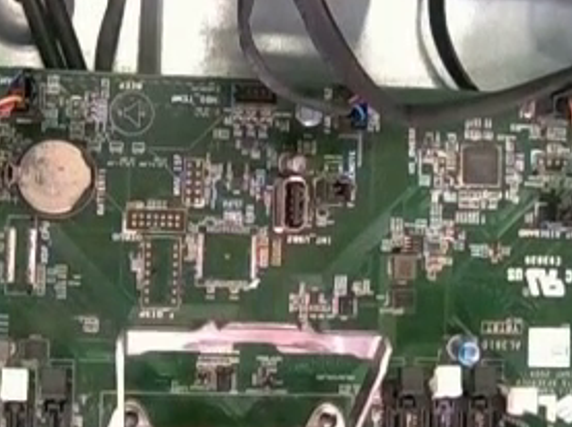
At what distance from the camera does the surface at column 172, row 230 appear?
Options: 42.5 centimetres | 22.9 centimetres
22.9 centimetres
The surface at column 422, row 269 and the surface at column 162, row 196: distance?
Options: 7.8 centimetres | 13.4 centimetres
7.8 centimetres
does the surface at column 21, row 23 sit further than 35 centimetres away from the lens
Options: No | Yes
No
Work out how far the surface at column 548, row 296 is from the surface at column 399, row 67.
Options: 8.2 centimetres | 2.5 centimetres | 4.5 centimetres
8.2 centimetres
